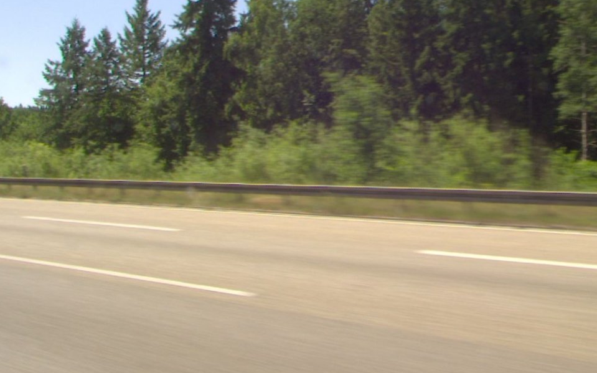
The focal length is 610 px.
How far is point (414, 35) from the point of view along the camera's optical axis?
165ft

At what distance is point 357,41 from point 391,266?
167 ft

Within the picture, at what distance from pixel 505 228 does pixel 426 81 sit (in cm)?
3439

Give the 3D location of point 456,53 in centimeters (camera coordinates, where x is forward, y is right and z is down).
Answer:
(4592, 1225, -989)

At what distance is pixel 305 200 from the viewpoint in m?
18.5

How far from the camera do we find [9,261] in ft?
32.0

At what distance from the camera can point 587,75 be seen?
3783 cm

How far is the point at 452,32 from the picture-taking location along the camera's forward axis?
4666 cm

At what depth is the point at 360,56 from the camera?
5994cm

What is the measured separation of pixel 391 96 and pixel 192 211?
32256 millimetres

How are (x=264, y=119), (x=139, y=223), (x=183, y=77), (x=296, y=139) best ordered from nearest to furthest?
1. (x=139, y=223)
2. (x=296, y=139)
3. (x=183, y=77)
4. (x=264, y=119)

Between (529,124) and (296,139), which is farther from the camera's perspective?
(529,124)

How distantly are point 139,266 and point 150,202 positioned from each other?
13.0m

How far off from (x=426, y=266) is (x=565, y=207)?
615 cm

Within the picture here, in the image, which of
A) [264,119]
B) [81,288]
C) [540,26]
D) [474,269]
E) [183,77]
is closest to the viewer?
[81,288]

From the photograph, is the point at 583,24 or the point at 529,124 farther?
the point at 529,124

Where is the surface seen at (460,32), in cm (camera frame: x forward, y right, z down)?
(4635, 1268, -1165)

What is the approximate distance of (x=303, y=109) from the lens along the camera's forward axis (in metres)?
60.3

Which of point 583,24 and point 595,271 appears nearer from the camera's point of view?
point 595,271

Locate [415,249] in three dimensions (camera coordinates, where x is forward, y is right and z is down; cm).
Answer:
(1033, 201, 104)

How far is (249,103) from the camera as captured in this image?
65117 mm

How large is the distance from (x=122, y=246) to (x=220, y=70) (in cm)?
5729

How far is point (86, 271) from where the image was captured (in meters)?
8.82
